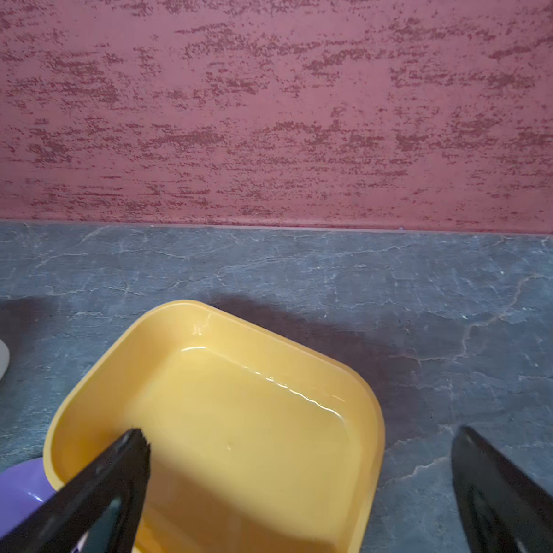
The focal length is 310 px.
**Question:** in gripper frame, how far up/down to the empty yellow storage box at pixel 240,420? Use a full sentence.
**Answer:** The up/down offset of the empty yellow storage box at pixel 240,420 from the tool axis, in the gripper's own frame, is 16.5 cm down.

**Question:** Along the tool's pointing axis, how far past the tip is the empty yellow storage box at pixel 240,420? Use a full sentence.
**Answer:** The gripper's remaining advance to be level with the empty yellow storage box at pixel 240,420 is 14.3 cm.

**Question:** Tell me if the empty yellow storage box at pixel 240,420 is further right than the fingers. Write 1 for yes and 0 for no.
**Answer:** 0

